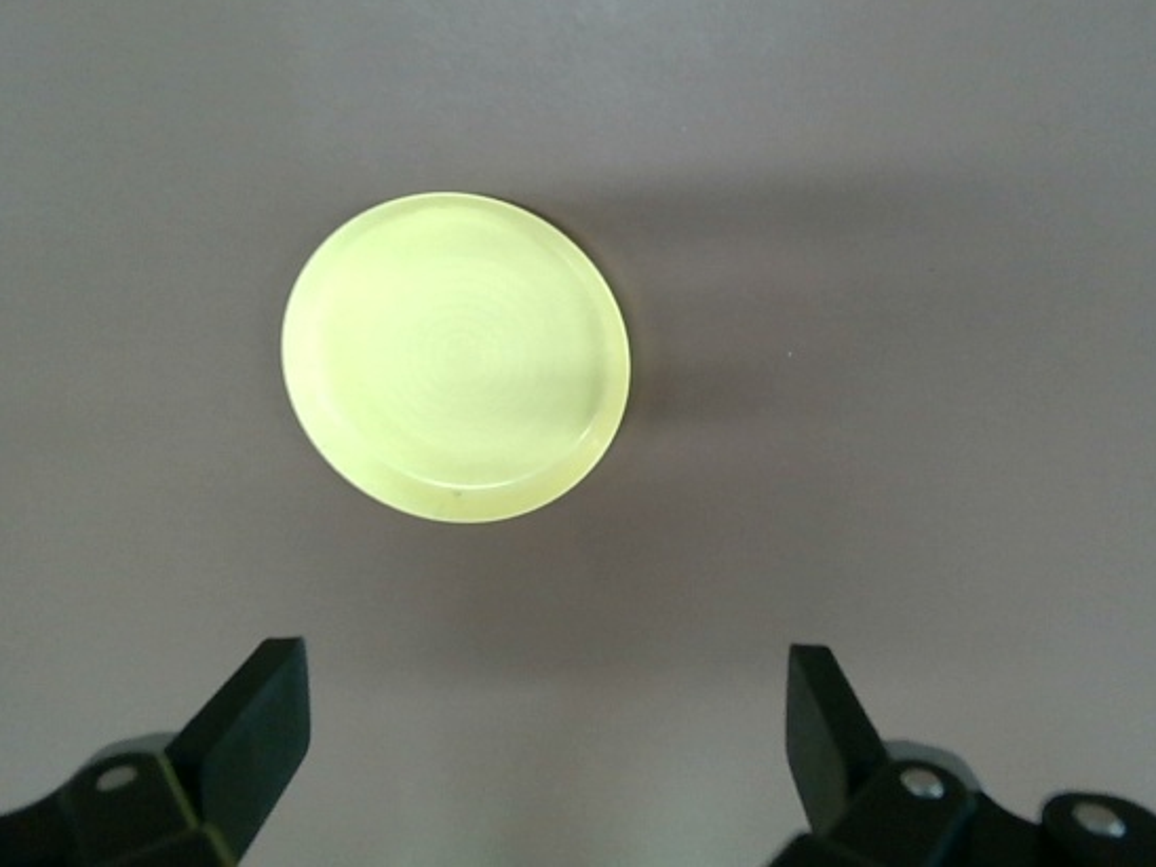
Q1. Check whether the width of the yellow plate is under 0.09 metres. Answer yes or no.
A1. no

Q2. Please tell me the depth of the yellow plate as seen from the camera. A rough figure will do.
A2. 0.45 metres

